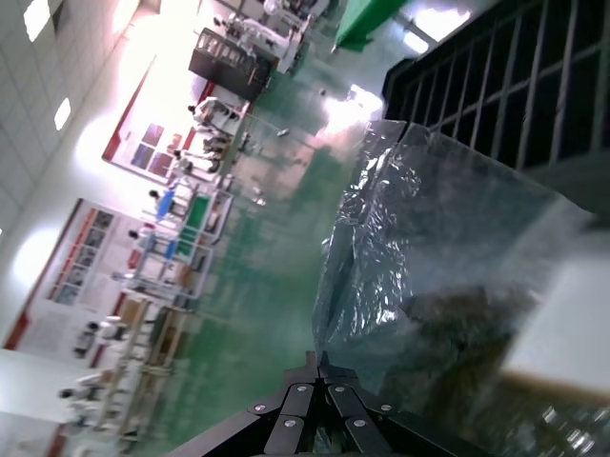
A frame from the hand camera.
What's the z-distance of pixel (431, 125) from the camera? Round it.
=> 62 centimetres
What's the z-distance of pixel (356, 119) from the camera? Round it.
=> 327 centimetres
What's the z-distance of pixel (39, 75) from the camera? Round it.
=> 551 centimetres
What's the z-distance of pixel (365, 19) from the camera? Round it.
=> 168 centimetres
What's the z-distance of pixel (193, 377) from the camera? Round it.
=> 491 centimetres
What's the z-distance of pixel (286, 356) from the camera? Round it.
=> 284 centimetres
